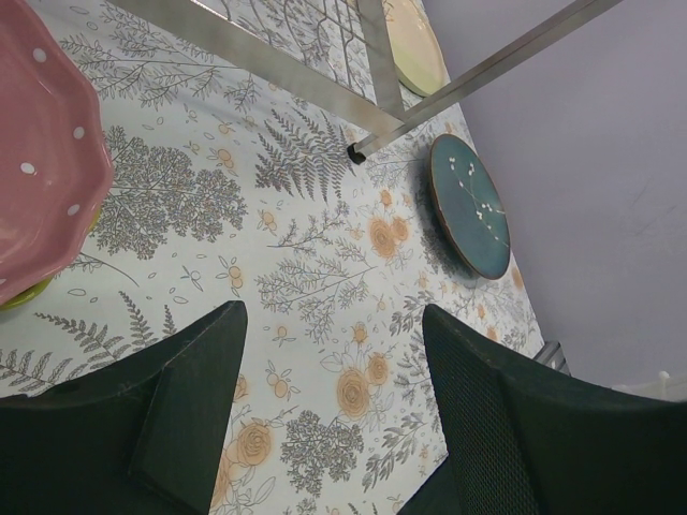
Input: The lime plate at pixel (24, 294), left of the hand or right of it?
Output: left
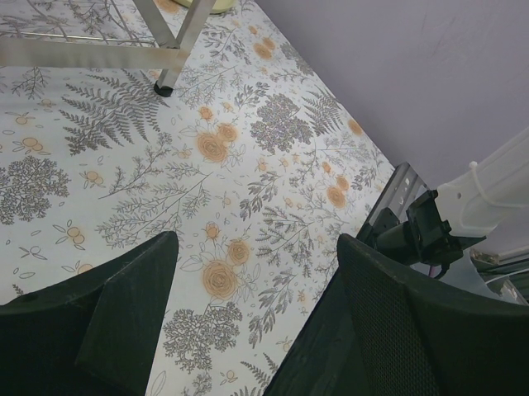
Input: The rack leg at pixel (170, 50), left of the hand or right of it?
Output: left
